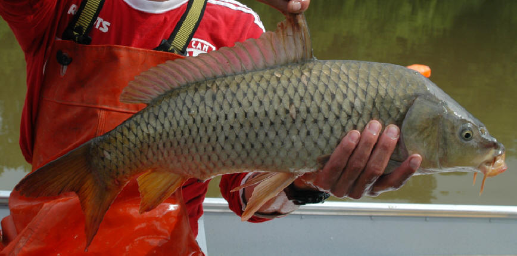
the strap buckle @ (168, 48) depth value:
103.3 cm
the spot at (150, 125) distance from lens:
87.2 cm
the common carp @ (261, 123) observed depth:
85.3 cm
spatial distance the strap buckle @ (168, 48) to the common carp @ (261, 123):
25.1 cm
which nearer the spot at (33, 82) or the spot at (337, 215):
the spot at (33, 82)
